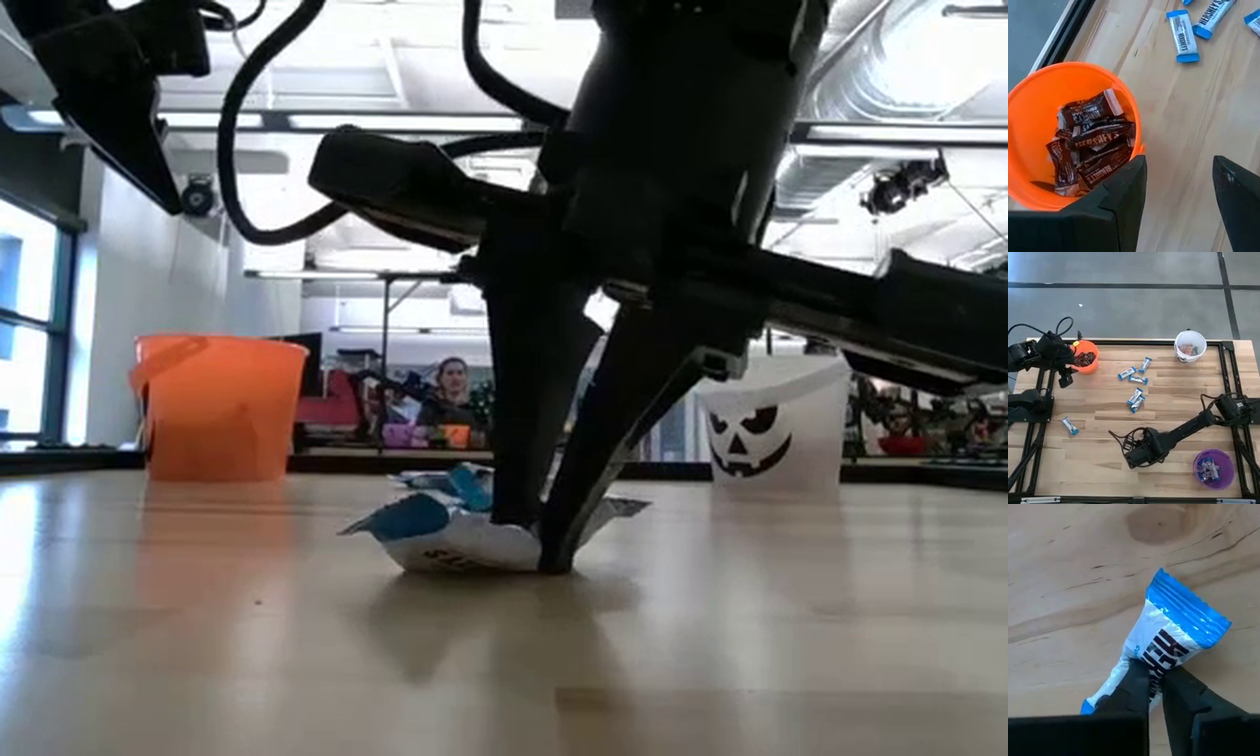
Q: Tell me the gap between the fingertips and the orange cup at (1013, 126). A rough figure will do. Answer in a sentence.
A: From the end effector fingertips to the orange cup at (1013, 126) it is 21 centimeters.
